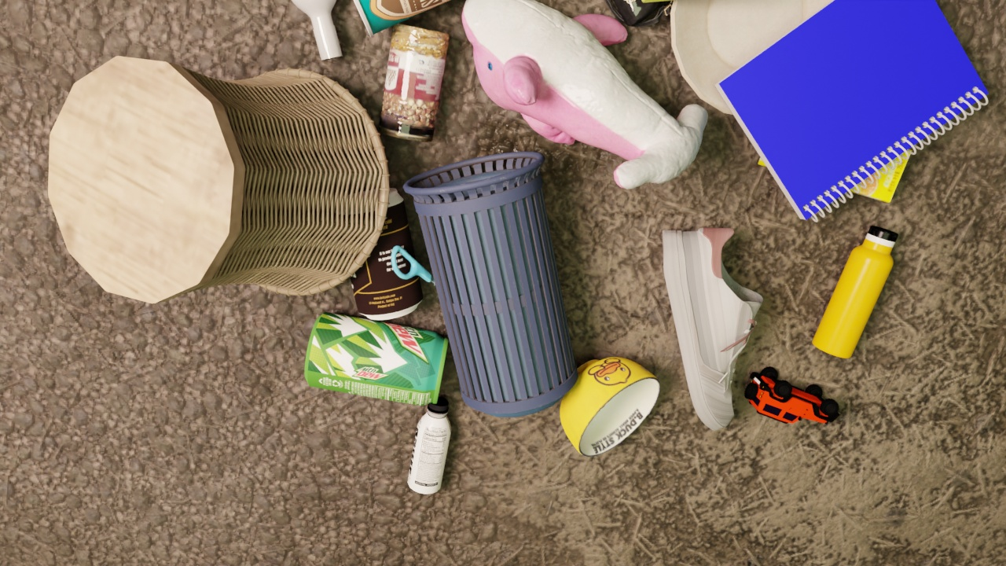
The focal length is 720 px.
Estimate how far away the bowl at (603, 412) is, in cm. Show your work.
Edges: (643, 366), (574, 447)
Actual size ~ 11.8 cm
Apparent size = sqrt((643 - 574)**2 + (447 - 366)**2) = 106 px
Depth = focal length * actual size / apparent size = 720 * 11.8 / 106 = 80.2 cm
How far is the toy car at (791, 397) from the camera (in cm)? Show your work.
Edges: (747, 383), (836, 418)
Actual size ~ 10.9 cm
Apparent size = sqrt((836 - 747)**2 + (418 - 383)**2) = 96 px
Depth = focal length * actual size / apparent size = 720 * 10.9 / 96 = 81.8 cm
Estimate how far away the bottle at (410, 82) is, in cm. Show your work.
Edges: (421, 27), (404, 139)
Actual size ~ 11.2 cm
Apparent size = sqrt((421 - 404)**2 + (139 - 27)**2) = 113 px
Depth = focal length * actual size / apparent size = 720 * 11.2 / 113 = 71.4 cm
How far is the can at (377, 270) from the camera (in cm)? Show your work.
Edges: (390, 188), (414, 310)
Actual size ~ 13.2 cm
Apparent size = sqrt((414 - 390)**2 + (310 - 188)**2) = 124 px
Depth = focal length * actual size / apparent size = 720 * 13.2 / 124 = 76.6 cm
